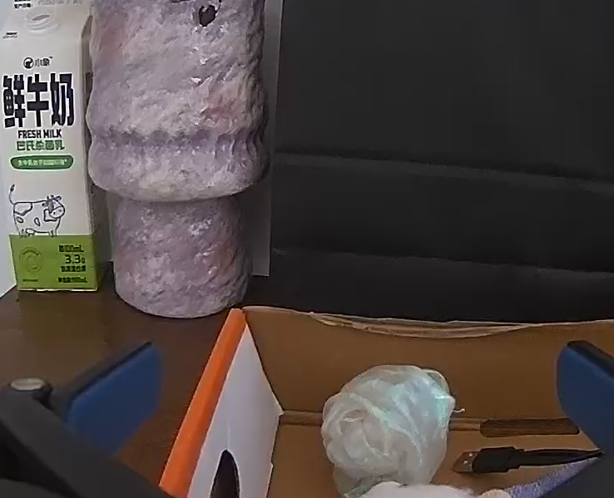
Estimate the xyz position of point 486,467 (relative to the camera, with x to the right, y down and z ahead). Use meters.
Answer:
(0.087, 0.111, 0.288)

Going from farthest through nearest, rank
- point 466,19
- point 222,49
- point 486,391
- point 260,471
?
1. point 222,49
2. point 466,19
3. point 486,391
4. point 260,471

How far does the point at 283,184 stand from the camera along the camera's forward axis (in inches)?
15.81

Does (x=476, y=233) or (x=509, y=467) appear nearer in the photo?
(x=509, y=467)

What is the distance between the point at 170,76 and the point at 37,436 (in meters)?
0.324

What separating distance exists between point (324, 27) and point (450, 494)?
0.275m

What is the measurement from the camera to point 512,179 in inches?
14.82

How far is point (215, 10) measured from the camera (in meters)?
0.356

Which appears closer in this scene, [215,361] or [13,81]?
[215,361]

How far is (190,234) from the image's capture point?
43.0 centimetres

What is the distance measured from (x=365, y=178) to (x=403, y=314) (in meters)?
0.098

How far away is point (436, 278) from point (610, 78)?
0.172 meters

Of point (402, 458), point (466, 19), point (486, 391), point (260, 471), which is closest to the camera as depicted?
point (402, 458)

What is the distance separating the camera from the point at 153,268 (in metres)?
0.437

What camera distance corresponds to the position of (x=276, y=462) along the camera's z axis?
0.305 m

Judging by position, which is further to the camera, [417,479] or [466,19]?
[466,19]

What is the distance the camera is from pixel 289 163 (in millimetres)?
396

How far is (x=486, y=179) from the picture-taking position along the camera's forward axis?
1.247ft

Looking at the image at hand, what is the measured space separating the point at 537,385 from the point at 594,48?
204 mm

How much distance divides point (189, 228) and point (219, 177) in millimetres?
48

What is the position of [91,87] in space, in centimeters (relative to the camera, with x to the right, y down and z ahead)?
(-16.2, -11.6, 43.2)

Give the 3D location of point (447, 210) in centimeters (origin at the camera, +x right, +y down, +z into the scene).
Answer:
(9.0, -2.4, 39.2)

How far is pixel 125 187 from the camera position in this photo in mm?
399
